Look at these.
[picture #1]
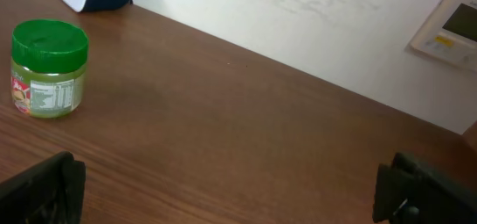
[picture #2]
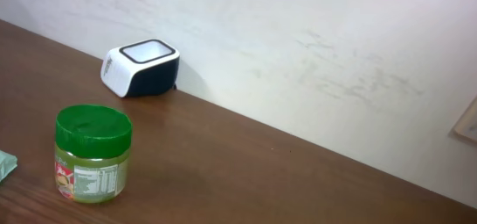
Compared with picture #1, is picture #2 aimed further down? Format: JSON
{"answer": "no"}
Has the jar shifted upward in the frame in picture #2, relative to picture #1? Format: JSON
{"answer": "no"}
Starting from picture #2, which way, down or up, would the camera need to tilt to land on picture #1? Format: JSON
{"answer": "down"}
